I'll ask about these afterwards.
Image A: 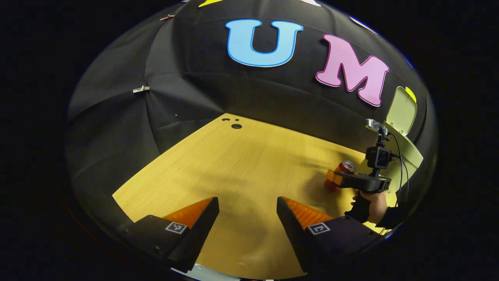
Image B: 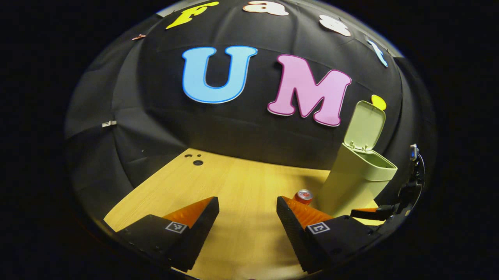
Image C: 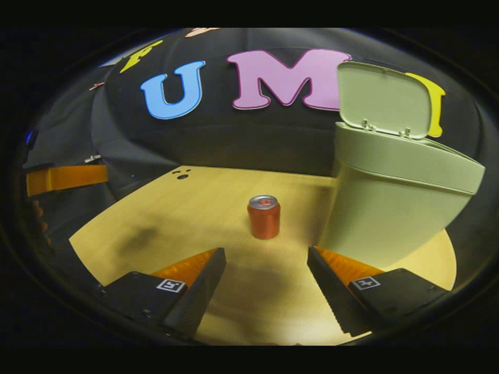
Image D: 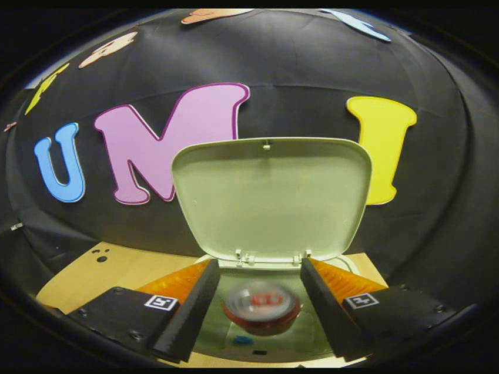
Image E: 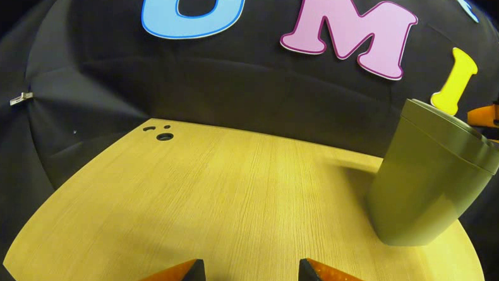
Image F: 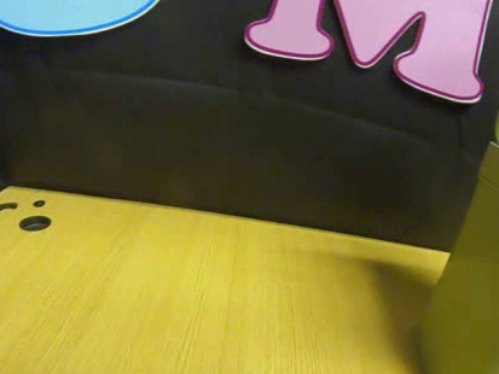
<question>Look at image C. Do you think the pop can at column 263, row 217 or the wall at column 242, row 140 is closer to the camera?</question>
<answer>pop can</answer>
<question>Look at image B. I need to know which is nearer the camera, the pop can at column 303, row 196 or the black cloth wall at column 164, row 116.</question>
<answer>pop can</answer>
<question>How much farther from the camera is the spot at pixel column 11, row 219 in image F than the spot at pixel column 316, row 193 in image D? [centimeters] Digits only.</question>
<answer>40.7</answer>
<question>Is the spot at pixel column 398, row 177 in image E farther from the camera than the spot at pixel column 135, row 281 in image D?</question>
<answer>no</answer>
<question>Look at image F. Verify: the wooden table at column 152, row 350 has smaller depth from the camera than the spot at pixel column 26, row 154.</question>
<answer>yes</answer>
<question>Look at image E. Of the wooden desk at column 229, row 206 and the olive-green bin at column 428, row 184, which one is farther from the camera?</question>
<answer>wooden desk</answer>
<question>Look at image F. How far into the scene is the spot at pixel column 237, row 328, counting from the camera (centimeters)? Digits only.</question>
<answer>42.0</answer>
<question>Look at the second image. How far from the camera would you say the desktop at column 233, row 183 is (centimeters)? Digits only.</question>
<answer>51.5</answer>
